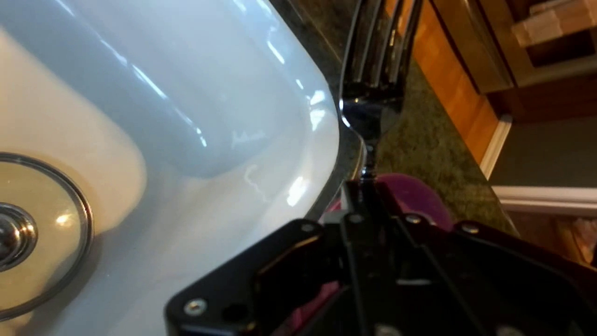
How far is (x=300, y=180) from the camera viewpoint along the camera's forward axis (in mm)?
299

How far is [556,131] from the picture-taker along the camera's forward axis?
1.861 metres

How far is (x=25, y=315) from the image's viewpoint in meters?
0.339

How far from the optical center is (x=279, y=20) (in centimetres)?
25.8

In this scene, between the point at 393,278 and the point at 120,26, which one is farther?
the point at 120,26

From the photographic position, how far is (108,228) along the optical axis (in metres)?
0.377

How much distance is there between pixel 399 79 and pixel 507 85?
2.046m

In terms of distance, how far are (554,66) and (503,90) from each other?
0.276 meters

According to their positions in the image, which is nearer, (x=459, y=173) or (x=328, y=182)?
(x=328, y=182)

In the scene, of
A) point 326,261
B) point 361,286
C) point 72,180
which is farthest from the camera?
point 72,180

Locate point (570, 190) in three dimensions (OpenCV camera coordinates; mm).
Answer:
(1236, 95, 1574)

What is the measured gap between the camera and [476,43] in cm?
175.7

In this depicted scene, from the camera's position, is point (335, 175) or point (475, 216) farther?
point (475, 216)

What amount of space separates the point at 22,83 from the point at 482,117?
213.6cm

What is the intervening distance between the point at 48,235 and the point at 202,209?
0.152m

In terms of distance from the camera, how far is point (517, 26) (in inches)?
63.82

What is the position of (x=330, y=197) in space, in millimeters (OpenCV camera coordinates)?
(24, 22, 277)

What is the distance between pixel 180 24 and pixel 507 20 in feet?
5.974

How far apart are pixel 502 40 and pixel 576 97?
1.604ft

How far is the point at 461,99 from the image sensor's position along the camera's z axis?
6.163 feet

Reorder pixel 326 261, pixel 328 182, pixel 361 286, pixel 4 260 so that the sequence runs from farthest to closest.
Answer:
pixel 4 260 > pixel 328 182 > pixel 326 261 > pixel 361 286

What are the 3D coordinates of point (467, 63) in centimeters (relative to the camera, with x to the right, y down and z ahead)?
(90.9, -57.9, 187.5)

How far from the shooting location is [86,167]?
37.5 centimetres
